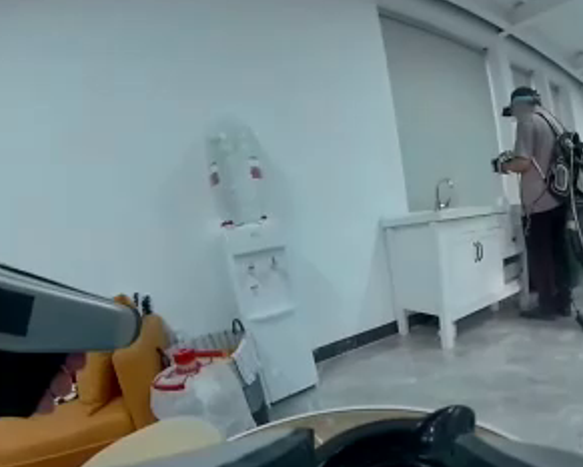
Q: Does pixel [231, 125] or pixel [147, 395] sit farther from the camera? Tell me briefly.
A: Pixel [231, 125] is deeper.
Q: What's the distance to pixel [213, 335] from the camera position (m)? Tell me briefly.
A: Somewhere near 1.46 m.
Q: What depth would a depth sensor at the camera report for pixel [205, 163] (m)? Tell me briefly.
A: 1.67 m, roughly.
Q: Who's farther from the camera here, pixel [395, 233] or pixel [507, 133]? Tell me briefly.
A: Farther: pixel [507, 133]
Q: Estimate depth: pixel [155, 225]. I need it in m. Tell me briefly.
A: About 1.57 m.
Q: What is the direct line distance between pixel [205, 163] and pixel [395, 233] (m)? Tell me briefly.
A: roughly 1.20 m
